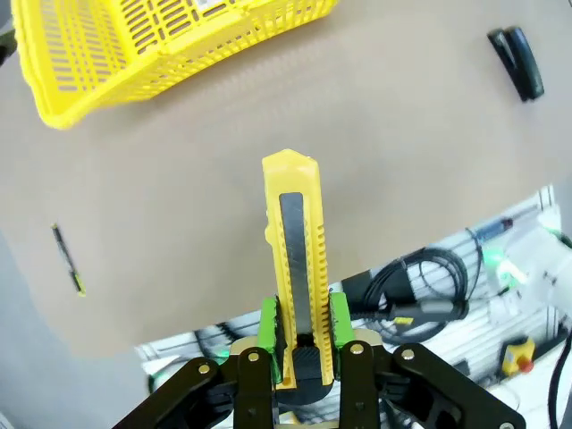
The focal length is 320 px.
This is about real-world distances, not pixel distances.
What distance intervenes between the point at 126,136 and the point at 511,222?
0.73 metres

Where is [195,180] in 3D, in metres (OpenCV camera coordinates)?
(-0.122, -0.049, 0.433)

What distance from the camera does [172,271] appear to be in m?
0.47

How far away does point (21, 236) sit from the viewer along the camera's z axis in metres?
0.48

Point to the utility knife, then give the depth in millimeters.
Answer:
[295,268], 126 millimeters

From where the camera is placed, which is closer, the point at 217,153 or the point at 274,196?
the point at 274,196

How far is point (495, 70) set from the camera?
1.213 feet

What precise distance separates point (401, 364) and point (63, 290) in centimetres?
61.2

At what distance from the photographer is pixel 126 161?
1.414 feet

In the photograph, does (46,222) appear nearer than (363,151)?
No

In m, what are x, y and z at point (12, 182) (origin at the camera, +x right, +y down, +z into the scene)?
(-0.510, -0.062, 0.451)

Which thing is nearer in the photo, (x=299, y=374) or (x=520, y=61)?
(x=299, y=374)

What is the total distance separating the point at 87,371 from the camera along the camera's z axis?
166.0 cm

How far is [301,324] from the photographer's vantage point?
0.13 meters

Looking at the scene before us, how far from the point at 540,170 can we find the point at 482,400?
506 mm

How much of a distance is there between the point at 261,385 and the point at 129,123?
1.425 ft

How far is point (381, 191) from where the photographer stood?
1.395 feet

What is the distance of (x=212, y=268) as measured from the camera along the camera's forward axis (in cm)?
46.5
